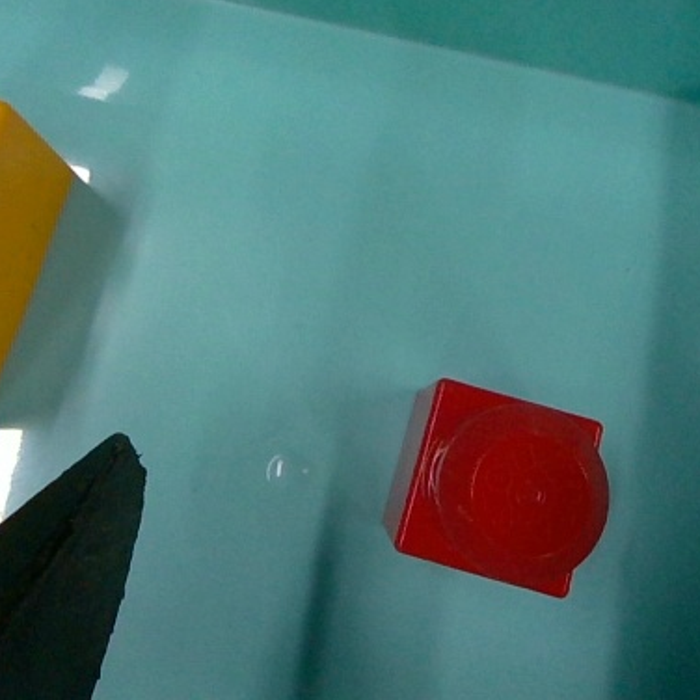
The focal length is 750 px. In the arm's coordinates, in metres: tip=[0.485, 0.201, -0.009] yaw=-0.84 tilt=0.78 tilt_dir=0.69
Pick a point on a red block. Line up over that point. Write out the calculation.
Red block: at (505, 486)
Where the gripper would land: (427, 444)
Offset right in the picture ≈ 0.011 m
Offset up in the picture ≈ -0.006 m
Picture right, in the arm's axes = (cos(yaw), sin(yaw)) = (cos(-0.84), sin(-0.84)) = (0.667, -0.745)
Picture up, in the arm's axes = (-sin(yaw), cos(yaw)) = (0.745, 0.667)
Move = offset right * picture right + offset up * picture up = 0.011 * (0.667, -0.745) + (-0.006) * (0.745, 0.667) = (0.003, -0.012) m
Target = tip + move = (0.485, 0.201) + (0.003, -0.012) = (0.488, 0.189) m
Length of the move = sqrt(0.003^2 + (-0.012)^2) = 0.012 m
Lined up already (within 0.02 m)? 0.012 < 0.02, so yes
